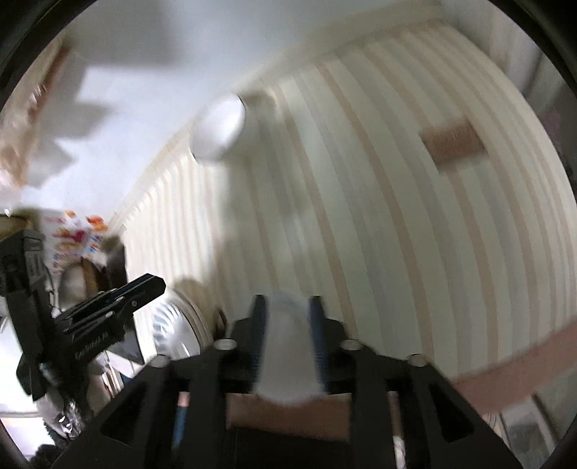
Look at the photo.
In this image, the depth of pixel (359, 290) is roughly 0.234 metres.
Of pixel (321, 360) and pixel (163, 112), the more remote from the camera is pixel (163, 112).
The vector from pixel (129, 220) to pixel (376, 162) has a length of 0.674 metres.
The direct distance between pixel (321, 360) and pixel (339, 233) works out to 0.187 metres.
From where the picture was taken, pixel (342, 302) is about 0.242 metres away.
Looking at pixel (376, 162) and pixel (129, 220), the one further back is pixel (129, 220).
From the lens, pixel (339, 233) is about 0.247 metres away.
